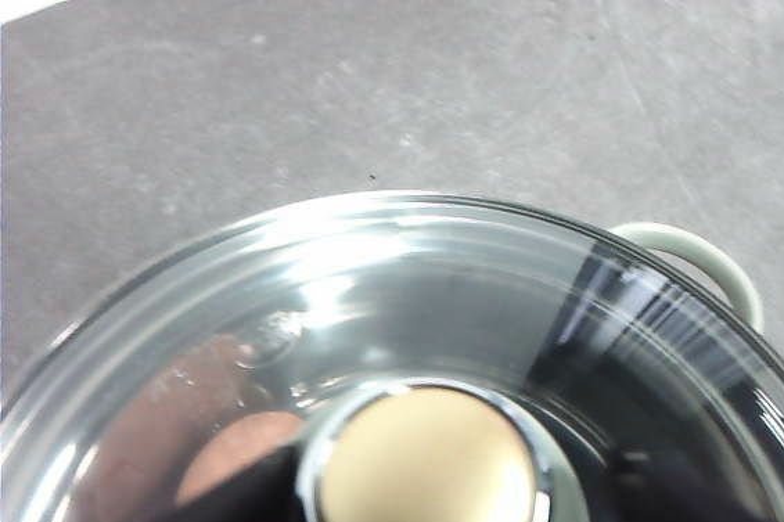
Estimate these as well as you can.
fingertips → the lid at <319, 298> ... 106 millimeters.
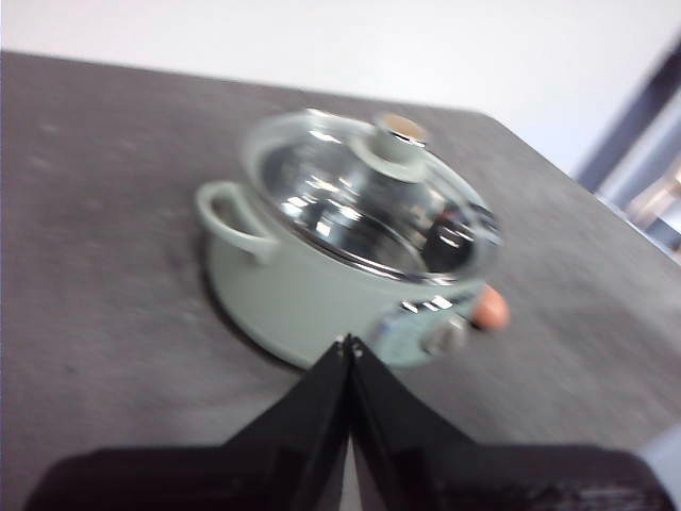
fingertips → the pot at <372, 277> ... 196 millimeters.
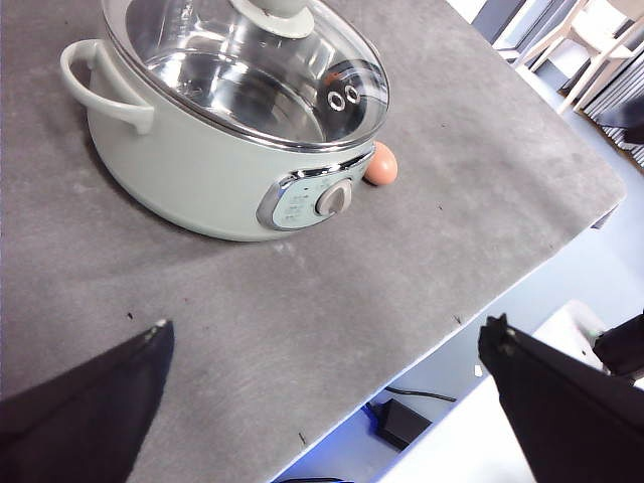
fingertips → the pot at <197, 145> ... 226 millimeters.
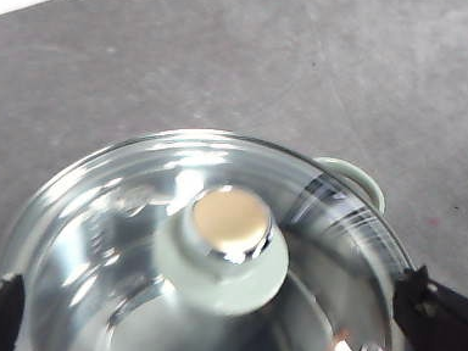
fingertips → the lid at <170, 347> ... 265 millimeters.
